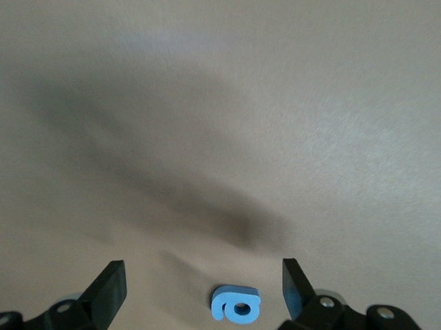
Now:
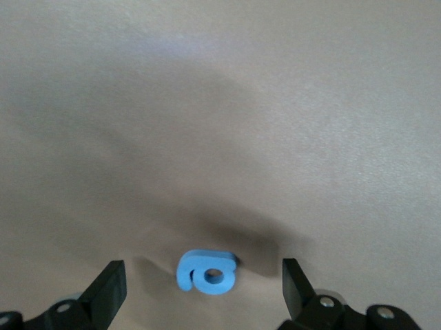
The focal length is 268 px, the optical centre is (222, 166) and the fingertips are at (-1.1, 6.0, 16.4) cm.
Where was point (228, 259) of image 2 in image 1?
[254, 295]
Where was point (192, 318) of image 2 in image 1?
out of view
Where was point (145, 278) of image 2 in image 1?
[185, 312]
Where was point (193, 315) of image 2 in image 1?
out of view
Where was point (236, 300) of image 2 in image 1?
[258, 327]
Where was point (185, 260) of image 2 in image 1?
[218, 296]
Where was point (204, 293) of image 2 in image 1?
[234, 323]
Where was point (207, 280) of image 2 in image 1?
[236, 312]
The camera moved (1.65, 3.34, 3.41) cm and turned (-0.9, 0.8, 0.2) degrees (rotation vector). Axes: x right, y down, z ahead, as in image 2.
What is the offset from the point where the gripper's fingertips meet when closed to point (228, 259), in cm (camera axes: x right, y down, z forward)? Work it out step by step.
In image 1: (254, 295)
Lens distortion: small
Corrected for the turn = (254, 295) rotated by (0.9, -0.8, -0.2) degrees = (250, 290)
Shift in y = 290 − 259 = 31 px
Pixels from centre = 290 − 166 = 124 px
Depth = (focal length × move down − pixels from centre × move ahead) ÷ shift = (268 × 3.34 − 124 × 3.41) ÷ 31 = (895.12 − 422.84) ÷ 31 = 472.28 ÷ 31 = 15.2 cm
Right of the camera = (x − centre x) × depth ÷ focal length = (228 − 222) × 15.2 ÷ 268 = 0.3 cm
Down from the camera = (y − centre y) × depth ÷ focal length = (259 − 166) × 15.2 ÷ 268 = 5.3 cm
Offset = (right, down, depth) − fingertips = (0.3, 5.3, 15.2) − (-1.1, 6.0, 16.4) = (1.4, -0.7, -1.2) cm
Between the fingers? yes
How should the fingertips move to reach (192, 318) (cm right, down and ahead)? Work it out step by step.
In image 1: out of view, so can't triangulate
Depth ≈ 16.4 cm
Right of the camera ≈ -1.8 cm
Down from the camera ≈ 9.5 cm
Offset = (right, down, depth) − fingertips = (-1.8, 9.5, 16.4) − (-1.1, 6.0, 16.4) = (-0.7, 3.5, 0.0) cm
Between the fingers? no
